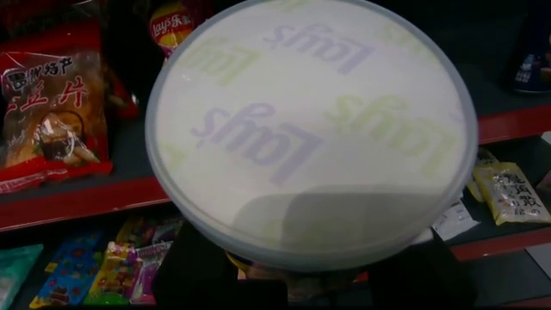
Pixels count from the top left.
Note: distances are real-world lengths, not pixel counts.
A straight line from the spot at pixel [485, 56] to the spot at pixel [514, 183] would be 0.456 meters long.
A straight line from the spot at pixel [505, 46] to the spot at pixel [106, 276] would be 1.019 meters long.
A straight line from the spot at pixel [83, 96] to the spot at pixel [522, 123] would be 0.637 meters long.
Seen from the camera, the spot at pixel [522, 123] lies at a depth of 0.384 meters.
